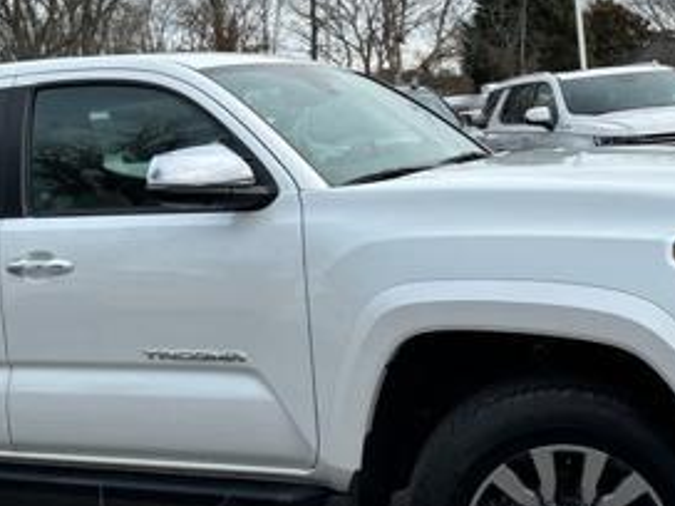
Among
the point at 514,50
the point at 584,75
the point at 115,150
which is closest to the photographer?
the point at 115,150

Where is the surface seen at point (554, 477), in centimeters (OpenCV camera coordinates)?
(59, 60, 363)

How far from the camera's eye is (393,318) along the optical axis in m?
3.64

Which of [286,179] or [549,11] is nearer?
[286,179]

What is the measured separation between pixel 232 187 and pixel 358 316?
53cm

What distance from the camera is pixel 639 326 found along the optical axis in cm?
339

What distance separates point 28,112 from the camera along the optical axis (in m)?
4.42

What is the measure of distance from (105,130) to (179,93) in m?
0.30

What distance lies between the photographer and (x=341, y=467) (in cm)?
383

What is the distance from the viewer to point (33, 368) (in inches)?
167

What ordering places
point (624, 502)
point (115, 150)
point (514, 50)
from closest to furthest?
point (624, 502) → point (115, 150) → point (514, 50)

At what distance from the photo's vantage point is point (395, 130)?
4631 mm

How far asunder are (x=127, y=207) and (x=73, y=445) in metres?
0.79

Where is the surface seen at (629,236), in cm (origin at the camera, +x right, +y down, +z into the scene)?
(76, -5, 345)

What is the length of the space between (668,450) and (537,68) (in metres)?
67.9

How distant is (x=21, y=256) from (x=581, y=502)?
1915 mm

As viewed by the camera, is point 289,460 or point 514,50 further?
point 514,50

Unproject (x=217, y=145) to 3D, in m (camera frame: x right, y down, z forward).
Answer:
(-0.37, -0.33, 3.91)

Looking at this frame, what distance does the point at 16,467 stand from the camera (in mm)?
4417

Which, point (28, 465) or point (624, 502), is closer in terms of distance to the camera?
point (624, 502)

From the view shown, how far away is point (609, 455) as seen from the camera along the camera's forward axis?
3.55 metres

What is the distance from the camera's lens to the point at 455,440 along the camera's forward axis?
3.65 m

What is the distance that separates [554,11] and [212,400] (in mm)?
68409
